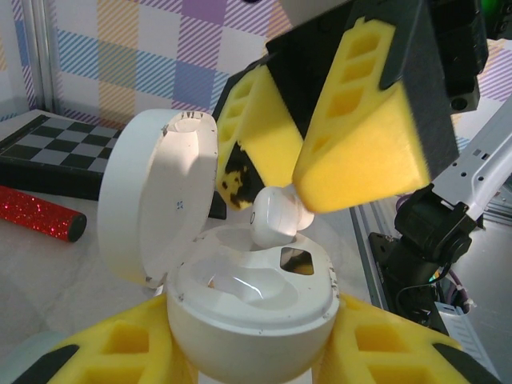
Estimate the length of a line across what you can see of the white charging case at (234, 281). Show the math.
True span ~ 7.2 cm
Edges: (117, 141), (308, 368)
Span in the image = sqrt((308 - 117)**2 + (368 - 141)**2) = 297 px
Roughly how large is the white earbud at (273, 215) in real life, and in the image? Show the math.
True span ~ 1.6 cm
Edges: (257, 195), (293, 239)
Span in the image = sqrt((293 - 257)**2 + (239 - 195)**2) = 57 px
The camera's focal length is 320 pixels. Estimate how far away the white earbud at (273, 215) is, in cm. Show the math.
Distance = focal length * true span / span in the image = 320 * 1.6 / 57 = 9.0 cm
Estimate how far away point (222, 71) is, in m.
0.675
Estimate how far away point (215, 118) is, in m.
0.142
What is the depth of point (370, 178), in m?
0.088
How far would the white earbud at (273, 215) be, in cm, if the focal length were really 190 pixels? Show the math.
Distance = focal length * true span / span in the image = 190 * 1.6 / 57 = 5.3 cm
